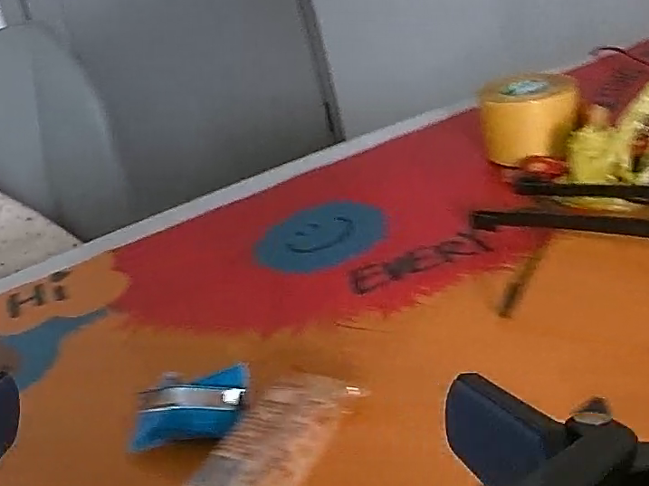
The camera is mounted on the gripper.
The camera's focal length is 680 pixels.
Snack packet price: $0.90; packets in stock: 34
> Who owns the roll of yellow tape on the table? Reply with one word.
Unknown
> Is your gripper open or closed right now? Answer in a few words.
It is open.
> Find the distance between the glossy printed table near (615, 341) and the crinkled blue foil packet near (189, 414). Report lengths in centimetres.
21 centimetres
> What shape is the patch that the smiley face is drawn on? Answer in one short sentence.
The smiley face is drawn on an oval patch.
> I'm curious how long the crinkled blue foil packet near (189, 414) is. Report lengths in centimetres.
6 centimetres
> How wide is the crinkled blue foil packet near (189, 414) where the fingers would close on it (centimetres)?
3 centimetres
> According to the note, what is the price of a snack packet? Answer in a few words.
$0.90
